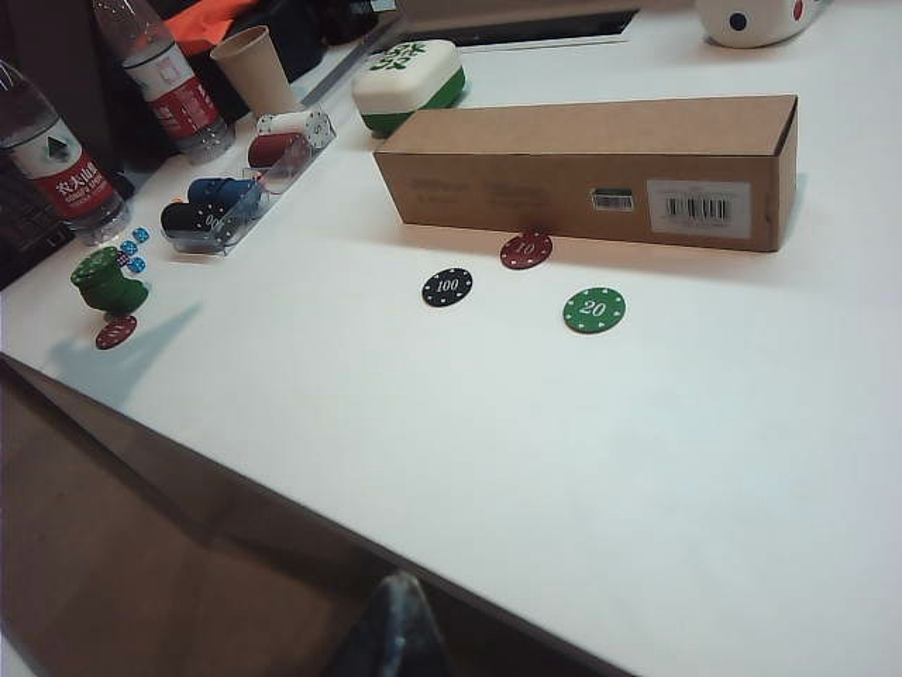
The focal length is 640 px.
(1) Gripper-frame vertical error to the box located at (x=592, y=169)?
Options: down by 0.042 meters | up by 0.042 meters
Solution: down by 0.042 meters
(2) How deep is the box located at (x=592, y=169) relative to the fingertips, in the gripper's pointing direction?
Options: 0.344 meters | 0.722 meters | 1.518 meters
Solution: 0.344 meters
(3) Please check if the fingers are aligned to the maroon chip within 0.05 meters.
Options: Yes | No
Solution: No
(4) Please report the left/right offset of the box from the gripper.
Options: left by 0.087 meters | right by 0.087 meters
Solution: right by 0.087 meters
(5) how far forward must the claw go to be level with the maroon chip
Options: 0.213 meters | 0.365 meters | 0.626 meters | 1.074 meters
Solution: 0.365 meters
